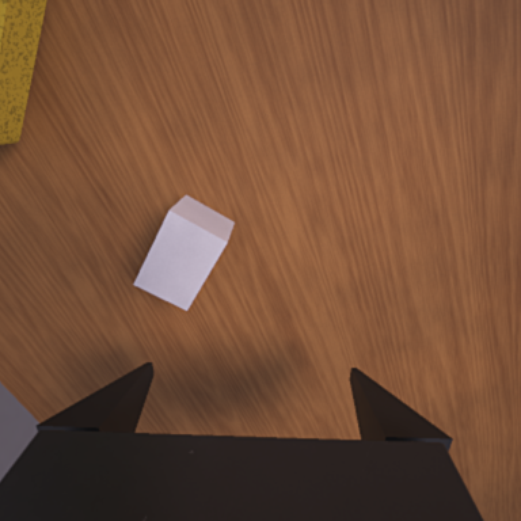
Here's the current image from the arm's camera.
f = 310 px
how much left or right till im lined up with the block near (183, 253)
In centimetres, please.
left by 2.8

how far to strafe and how far to raise or lower to aim at the spot at pixel (394, 223)
In centimetres, please.
right by 6.8; up by 6.3

Per the end effector's camera, does it need to go up or down to point at the block near (183, 253)?
up

how far should the hand go to the side and up or down to be in front of the spot at pixel (16, 395)
In centimetres, please.
left by 16.0; down by 5.9

How far forward is the block near (183, 253), measured from the fingertips along where the gripper points in centimetres? Leave out the unit.
0.7

How far ahead of the fingertips, along the gripper's axis, is the spot at pixel (19, 343) in centimetres? Leave out the unit.
3.4

